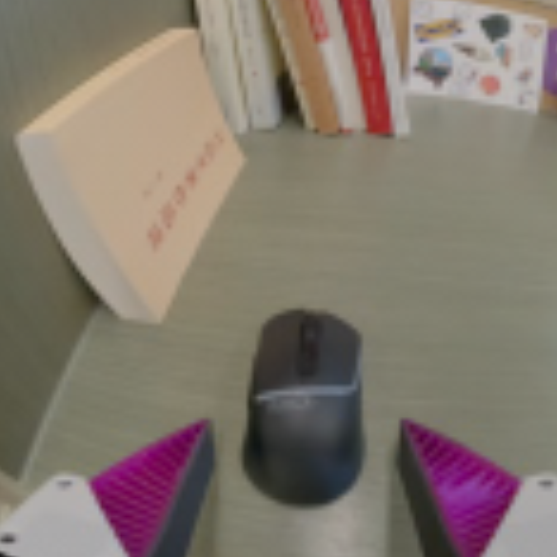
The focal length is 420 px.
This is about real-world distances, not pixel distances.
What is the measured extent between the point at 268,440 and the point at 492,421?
0.420ft

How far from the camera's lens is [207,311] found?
0.280 meters

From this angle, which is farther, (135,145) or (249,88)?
(249,88)

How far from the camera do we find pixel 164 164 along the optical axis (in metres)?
0.288

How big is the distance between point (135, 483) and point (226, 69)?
0.405 meters

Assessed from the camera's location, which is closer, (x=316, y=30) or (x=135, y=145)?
(x=135, y=145)

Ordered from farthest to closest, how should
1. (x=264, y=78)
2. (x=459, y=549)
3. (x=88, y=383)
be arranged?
(x=264, y=78) > (x=88, y=383) > (x=459, y=549)

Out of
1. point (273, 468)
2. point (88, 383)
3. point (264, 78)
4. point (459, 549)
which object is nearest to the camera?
point (459, 549)

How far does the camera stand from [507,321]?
251mm

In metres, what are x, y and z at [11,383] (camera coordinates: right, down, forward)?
(-0.154, 0.061, 0.198)

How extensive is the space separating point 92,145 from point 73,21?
88 millimetres

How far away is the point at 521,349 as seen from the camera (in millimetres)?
235

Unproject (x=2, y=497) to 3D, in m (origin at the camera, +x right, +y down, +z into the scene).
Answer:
(-0.830, 0.655, 0.887)

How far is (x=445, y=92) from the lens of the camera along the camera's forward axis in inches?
20.28

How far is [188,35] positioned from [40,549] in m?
0.361

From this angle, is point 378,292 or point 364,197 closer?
point 378,292

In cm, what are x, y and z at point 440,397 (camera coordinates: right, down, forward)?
(9.2, 6.9, 22.0)

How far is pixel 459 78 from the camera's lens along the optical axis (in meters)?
0.498

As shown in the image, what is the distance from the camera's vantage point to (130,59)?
0.257 metres

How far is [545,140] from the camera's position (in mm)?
431

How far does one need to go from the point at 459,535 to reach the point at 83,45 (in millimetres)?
305

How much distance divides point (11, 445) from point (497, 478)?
0.799 feet

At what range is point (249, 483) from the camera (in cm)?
19.7
